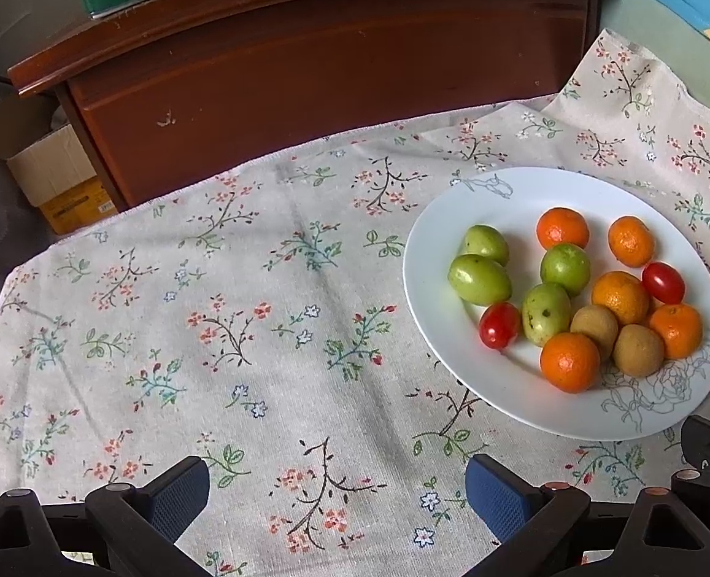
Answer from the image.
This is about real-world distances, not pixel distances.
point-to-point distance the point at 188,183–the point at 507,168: 25.4 centimetres.
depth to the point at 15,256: 44.7 centimetres.
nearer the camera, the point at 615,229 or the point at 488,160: The point at 615,229.
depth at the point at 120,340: 27.1 centimetres.
